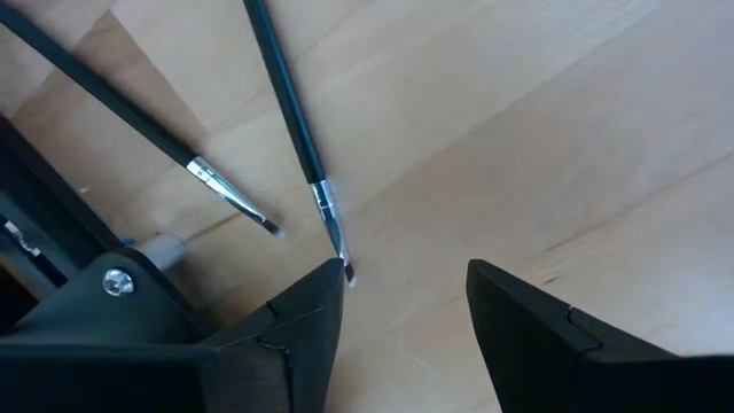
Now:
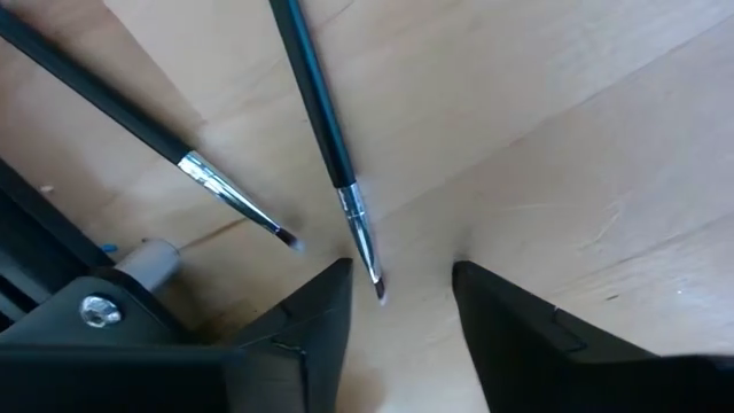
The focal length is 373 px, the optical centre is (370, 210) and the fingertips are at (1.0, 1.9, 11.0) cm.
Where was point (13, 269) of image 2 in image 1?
[54, 250]
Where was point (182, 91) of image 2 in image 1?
[193, 110]
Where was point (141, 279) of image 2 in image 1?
[153, 260]
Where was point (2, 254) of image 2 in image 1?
[48, 238]
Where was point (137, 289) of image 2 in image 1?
[150, 267]
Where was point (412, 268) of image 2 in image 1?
[380, 254]
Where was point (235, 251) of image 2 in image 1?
[231, 241]
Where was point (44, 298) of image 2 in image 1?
[74, 274]
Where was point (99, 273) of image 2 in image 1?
[120, 250]
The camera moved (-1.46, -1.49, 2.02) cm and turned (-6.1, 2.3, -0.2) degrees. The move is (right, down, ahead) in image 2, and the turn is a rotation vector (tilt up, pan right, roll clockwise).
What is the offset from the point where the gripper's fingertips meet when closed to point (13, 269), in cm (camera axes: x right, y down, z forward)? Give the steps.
In image 1: (54, 250)
Lens distortion: small
With the camera's turn undone = (54, 250) rotated by (6.1, -2.3, 0.2) degrees = (29, 210)
Parallax in y = 210 - 269 = -59 px
Pixels from centre = 210 - 210 = 0 px
Depth = (focal length * move down - pixels from centre * move ahead) / parallax = (373 * (-1.49) - 0 * 2.02) / (-59) = (-555.77 - 0) / (-59) = -555.77 / (-59) = 9.4 cm
Right of the camera ≈ -9.2 cm
Down from the camera ≈ 1.5 cm
From the fingertips = (right, down, depth) - fingertips = (-9.2, 1.5, 9.4) - (1.0, 1.9, 11.0) = (-10.2, -0.4, -1.6) cm
Would the fingertips close on that exact spot? no
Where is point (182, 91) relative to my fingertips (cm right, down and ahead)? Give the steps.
In image 1: (193, 110)
Lens distortion: small
With the camera's turn undone = (193, 110) rotated by (6.1, -2.3, 0.2) degrees = (168, 63)
Parallax in y = 63 - 91 = -28 px
Pixels from centre = 63 - 210 = -147 px
Depth = (focal length * move down - pixels from centre * move ahead) / parallax = (373 * (-1.49) - (-147) * 2.02) / (-28) = (-555.77 - (-296.94)) / (-28) = -258.83 / (-28) = 9.2 cm
Right of the camera = (x - centre x) * depth / focal length = (182 - 370) * 9.2 / 373 = -4.6 cm
Down from the camera = (y - centre y) * depth / focal length = (91 - 210) * 9.2 / 373 = -2.9 cm
From the fingertips = (right, down, depth) - fingertips = (-4.6, -2.9, 9.2) - (1.0, 1.9, 11.0) = (-5.6, -4.8, -1.8) cm
Would the fingertips close on that exact spot? no
